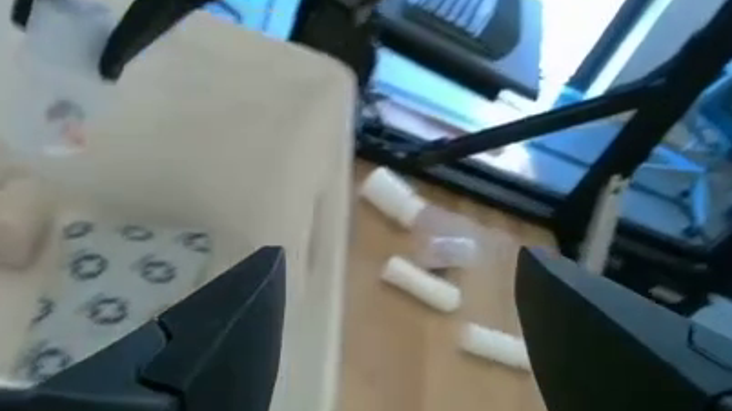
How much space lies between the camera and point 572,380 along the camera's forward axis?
0.086 m

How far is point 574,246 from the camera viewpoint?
0.773m

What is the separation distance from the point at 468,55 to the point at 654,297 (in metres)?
0.457

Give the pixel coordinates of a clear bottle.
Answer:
(59,82)

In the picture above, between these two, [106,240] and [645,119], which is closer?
[106,240]

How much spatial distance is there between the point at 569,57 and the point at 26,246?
3.748 m

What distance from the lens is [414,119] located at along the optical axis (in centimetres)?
88.0

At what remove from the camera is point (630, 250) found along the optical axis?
825 millimetres

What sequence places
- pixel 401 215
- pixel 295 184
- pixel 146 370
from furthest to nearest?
pixel 401 215, pixel 295 184, pixel 146 370

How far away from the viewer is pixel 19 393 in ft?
0.119

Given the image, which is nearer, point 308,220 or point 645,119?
point 308,220

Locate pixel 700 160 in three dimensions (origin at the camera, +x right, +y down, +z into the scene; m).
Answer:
(1.712, -0.234, 3.101)

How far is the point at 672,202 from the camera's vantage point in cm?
316.1

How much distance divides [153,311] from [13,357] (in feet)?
0.324

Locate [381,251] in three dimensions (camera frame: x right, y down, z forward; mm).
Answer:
(15, 49, 641)

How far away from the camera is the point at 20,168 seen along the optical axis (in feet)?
1.515

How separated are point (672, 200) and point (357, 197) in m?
2.945

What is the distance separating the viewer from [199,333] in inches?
2.80
